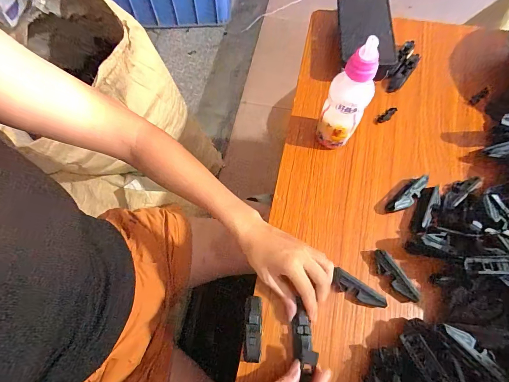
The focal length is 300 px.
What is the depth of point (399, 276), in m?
0.359
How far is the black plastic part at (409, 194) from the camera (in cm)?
40.4
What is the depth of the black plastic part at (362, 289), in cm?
36.1
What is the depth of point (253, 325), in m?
0.343
